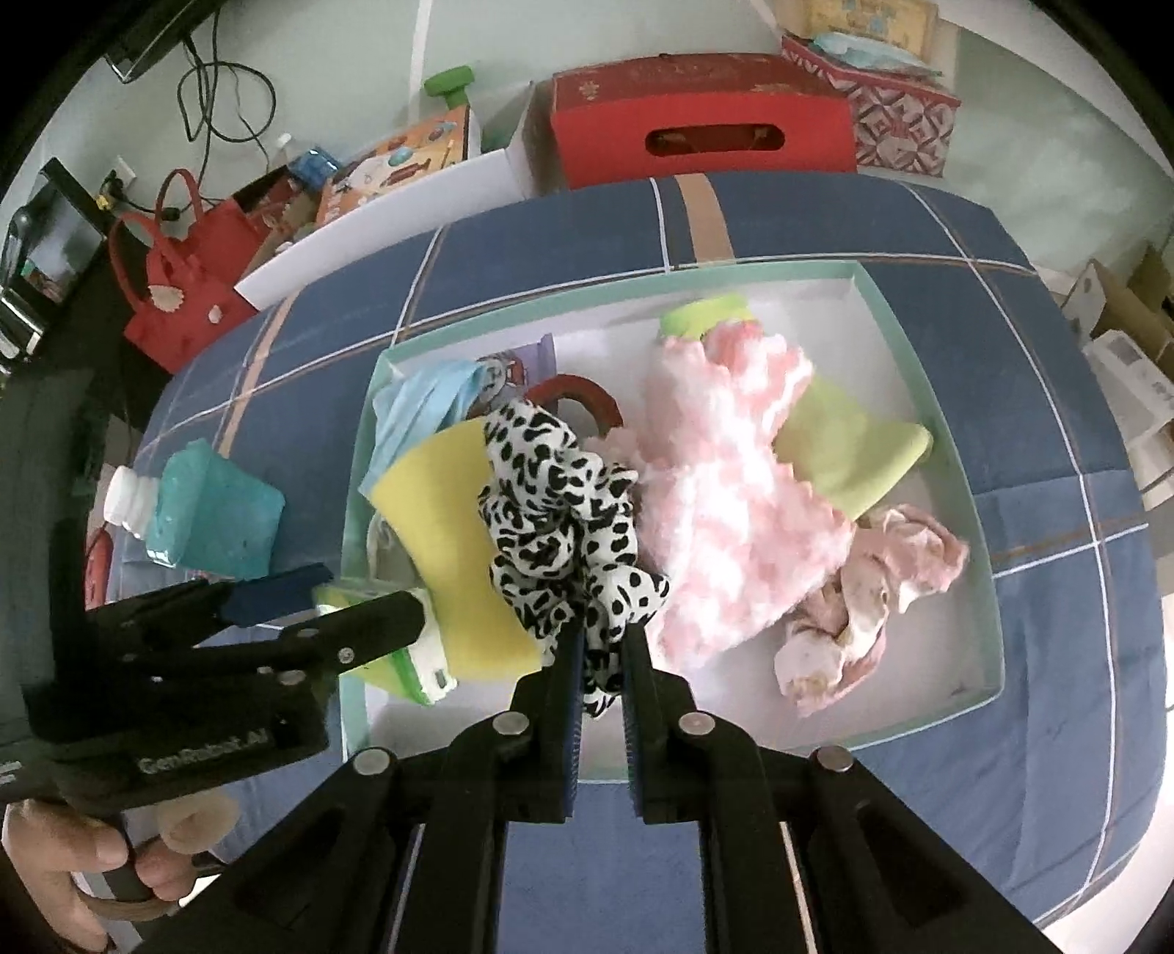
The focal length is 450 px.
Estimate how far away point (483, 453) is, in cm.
16.0
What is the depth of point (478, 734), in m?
0.07
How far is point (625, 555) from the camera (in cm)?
12.5
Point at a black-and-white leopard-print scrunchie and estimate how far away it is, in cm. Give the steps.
Position in the image: (564, 508)
Edge pixels: (526, 399), (615, 699)
Size in the image = √((615 - 526)² + (699 - 399)²) = 313 px
True size ≈ 8.9 cm
Distance = focal length × true size / size in the image = 450 × 8.9 / 313 = 12.8 cm
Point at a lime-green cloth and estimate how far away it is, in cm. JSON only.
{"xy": [855, 452], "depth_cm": 17.4}
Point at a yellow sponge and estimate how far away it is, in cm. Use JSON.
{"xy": [449, 541], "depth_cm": 16.2}
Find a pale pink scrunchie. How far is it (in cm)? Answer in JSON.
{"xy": [858, 608], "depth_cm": 14.3}
